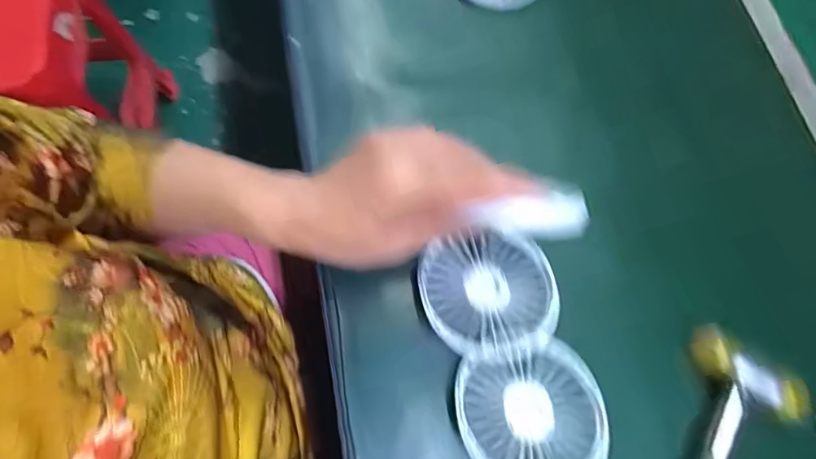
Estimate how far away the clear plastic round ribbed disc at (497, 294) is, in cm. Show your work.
Opposite edges: (417, 295), (559, 295)
True size: about 9.5 cm
Size in the image = 559 - 417 = 142 px
Focal length: about 470 px
Distance = focal length * true size / size in the image = 470 * 9.5 / 142 = 31.4 cm
